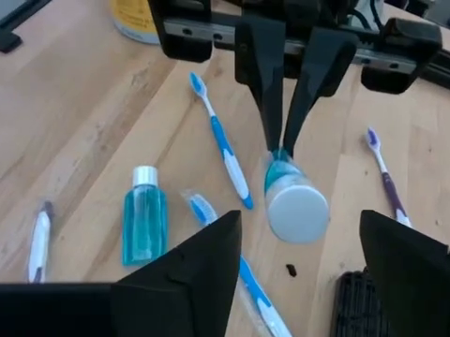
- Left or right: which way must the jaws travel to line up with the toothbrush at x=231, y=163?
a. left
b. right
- a
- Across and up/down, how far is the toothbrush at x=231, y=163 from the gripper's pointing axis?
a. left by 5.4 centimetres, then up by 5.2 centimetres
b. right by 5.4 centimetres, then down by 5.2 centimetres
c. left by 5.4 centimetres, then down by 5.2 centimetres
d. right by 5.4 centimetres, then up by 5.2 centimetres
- c
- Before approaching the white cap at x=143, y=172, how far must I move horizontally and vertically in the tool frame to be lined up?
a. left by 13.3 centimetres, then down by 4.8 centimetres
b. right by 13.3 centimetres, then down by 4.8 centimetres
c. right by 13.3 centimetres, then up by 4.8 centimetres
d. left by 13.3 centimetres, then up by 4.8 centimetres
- a
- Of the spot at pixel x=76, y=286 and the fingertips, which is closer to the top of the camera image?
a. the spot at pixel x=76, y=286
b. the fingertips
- b
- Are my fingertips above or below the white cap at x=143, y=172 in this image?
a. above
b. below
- b
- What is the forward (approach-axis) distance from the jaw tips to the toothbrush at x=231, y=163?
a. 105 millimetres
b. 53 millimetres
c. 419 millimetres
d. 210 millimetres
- d
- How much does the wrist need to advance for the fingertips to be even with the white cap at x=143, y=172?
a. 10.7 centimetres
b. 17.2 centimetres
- b
